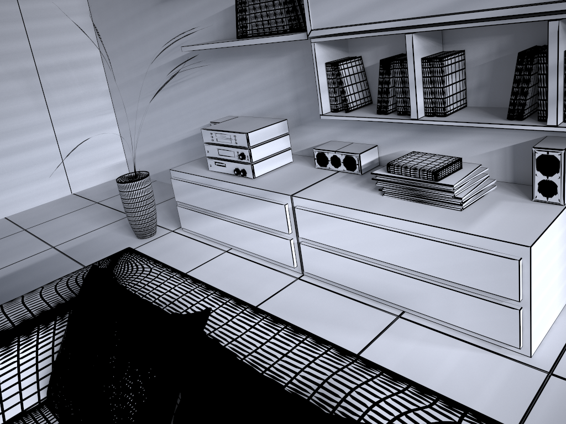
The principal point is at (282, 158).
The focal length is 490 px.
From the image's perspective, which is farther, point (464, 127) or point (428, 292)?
point (464, 127)

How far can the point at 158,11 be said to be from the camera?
3766 millimetres

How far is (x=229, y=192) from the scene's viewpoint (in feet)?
9.15

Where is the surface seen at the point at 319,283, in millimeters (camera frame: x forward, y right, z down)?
(2466, 183, 636)

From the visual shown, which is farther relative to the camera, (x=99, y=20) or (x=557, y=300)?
(x=99, y=20)

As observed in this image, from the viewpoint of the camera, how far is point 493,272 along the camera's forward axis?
68.9 inches

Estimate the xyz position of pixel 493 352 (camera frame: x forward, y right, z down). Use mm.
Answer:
(1829, 792, 732)

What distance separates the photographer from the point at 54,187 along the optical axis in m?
4.48

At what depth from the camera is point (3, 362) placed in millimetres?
1407

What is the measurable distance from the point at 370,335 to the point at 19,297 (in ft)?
4.35

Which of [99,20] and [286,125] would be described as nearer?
[286,125]

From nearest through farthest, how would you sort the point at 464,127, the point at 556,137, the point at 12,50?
1. the point at 556,137
2. the point at 464,127
3. the point at 12,50

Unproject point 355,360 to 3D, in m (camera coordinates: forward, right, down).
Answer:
(1.10, 0.16, 0.46)

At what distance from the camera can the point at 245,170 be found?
9.18ft

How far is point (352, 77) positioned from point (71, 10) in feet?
10.3

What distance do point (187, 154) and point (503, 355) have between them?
2.90 m

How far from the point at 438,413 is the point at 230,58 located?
108 inches

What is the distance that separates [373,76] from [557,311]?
4.43 feet

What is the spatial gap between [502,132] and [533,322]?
82 cm

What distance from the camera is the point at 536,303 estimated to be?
1756 millimetres

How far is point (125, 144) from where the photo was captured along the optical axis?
486cm

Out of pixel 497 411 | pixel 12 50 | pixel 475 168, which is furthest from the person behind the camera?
pixel 12 50

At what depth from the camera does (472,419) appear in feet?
2.97
